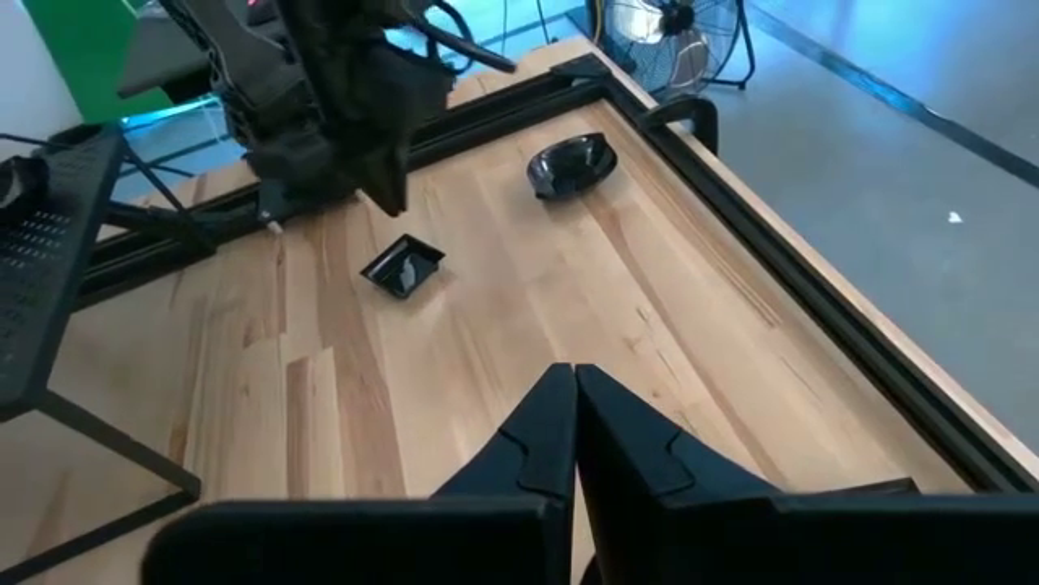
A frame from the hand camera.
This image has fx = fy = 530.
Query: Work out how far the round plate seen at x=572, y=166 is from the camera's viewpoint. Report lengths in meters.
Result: 0.525
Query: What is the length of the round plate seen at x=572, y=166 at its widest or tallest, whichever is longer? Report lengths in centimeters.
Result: 8.9
